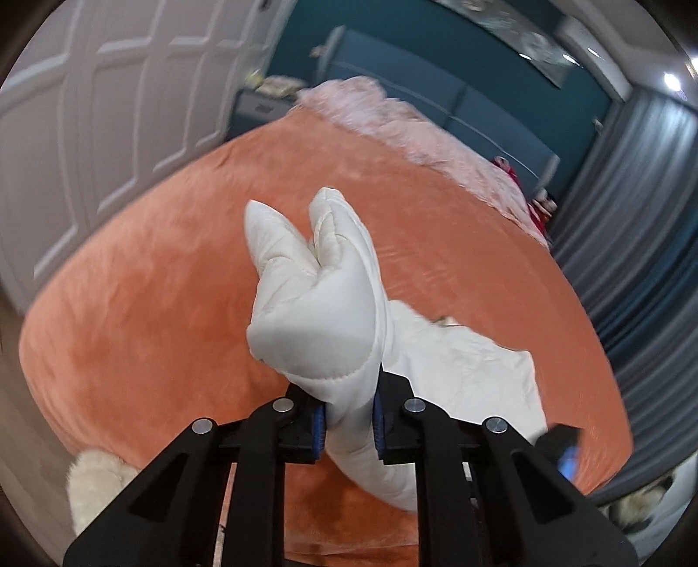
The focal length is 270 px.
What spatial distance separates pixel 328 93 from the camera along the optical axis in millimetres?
1218

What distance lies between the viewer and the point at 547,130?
56.74 inches

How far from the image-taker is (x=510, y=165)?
159.6cm

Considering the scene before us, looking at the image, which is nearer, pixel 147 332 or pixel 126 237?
pixel 147 332

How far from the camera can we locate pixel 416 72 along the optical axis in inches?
52.25

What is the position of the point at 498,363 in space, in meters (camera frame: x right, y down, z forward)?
(0.240, 0.130, 0.369)

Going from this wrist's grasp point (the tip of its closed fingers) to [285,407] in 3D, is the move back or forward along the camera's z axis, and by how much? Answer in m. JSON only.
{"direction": "back", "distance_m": 0.053}

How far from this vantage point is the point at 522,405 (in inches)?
12.74

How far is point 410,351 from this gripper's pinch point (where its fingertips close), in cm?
22.5

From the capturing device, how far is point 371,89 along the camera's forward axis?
1.28m

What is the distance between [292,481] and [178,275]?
0.29 metres

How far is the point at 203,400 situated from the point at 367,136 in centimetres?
135.4

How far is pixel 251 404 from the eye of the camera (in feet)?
0.83

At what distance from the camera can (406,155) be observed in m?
1.24

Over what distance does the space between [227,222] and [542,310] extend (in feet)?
3.10

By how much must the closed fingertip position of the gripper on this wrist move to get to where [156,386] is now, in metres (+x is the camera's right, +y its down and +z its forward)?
(-0.201, 0.074, 0.082)

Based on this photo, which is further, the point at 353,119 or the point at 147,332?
the point at 353,119

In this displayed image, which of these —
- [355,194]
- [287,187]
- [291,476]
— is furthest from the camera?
[355,194]

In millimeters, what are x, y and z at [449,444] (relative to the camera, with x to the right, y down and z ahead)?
(28, 45, 61)

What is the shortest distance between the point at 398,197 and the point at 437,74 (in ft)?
4.28

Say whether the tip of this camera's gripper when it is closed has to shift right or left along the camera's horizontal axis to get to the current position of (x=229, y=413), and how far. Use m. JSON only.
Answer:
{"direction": "left", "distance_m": 0.124}

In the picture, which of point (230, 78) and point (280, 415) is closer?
point (280, 415)

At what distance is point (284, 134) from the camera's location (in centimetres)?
85.3

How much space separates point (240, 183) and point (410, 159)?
3.241 ft

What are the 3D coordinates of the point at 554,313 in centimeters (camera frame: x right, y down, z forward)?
(76.1, 11.5, 77.5)

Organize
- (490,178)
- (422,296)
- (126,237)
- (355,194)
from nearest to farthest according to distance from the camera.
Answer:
(126,237) < (422,296) < (355,194) < (490,178)

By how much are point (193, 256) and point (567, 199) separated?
2803mm
